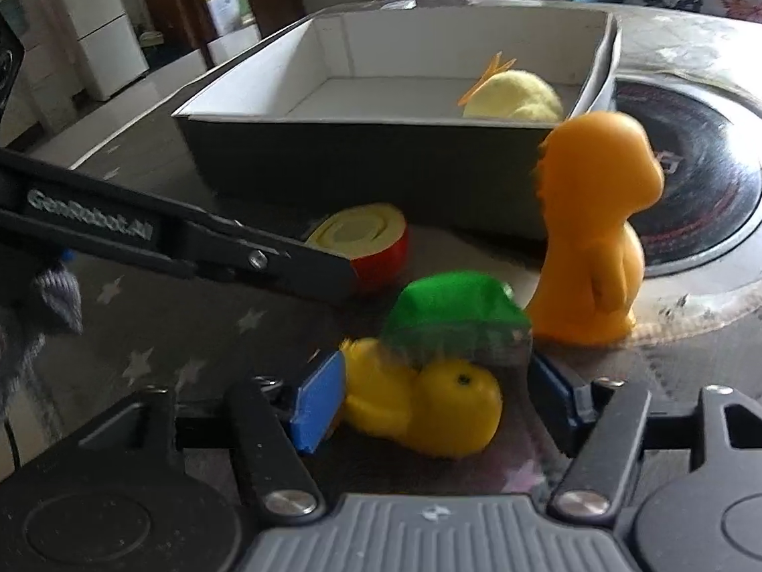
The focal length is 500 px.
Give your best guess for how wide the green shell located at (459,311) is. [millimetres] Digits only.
28
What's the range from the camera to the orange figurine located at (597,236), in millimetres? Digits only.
171
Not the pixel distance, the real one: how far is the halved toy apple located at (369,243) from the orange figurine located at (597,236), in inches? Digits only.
4.3
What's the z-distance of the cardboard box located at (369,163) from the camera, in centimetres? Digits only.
26.8
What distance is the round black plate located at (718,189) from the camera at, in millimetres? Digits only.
269
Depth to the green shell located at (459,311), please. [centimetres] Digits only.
16.2
